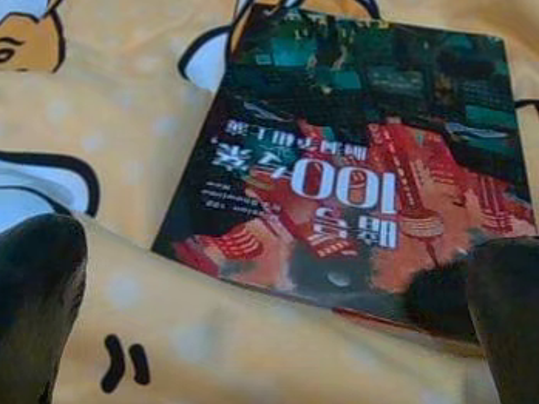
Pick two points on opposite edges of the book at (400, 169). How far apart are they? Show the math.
True span ≈ 13.9 cm
Edges: (207, 116), (531, 206)
Apparent span = sqrt((531 - 207)^2 + (206 - 116)^2) = 336 px
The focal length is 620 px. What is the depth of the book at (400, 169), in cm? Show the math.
Depth = focal length * true span / apparent span = 620 * 13.9 / 336 = 25.6 cm
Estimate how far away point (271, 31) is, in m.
0.333
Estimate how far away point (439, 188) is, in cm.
25.2
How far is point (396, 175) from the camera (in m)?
0.256
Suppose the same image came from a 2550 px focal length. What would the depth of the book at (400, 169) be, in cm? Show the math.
Depth = focal length * true span / apparent span = 2550 * 13.9 / 336 = 105.5 cm
